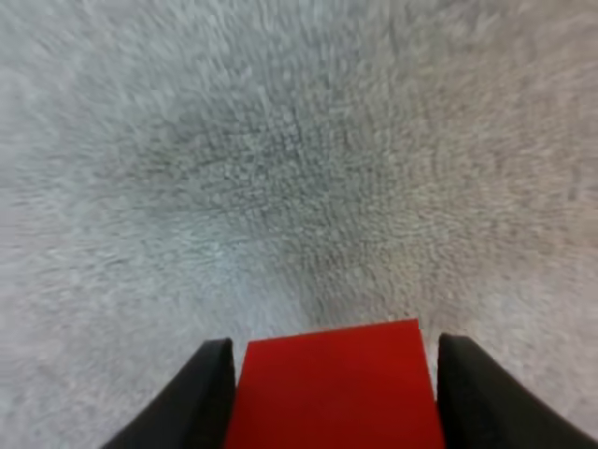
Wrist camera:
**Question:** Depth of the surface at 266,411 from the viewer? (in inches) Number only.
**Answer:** 4.3

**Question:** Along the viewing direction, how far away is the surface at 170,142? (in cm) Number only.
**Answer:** 14.2

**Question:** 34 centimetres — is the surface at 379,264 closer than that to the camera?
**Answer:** yep

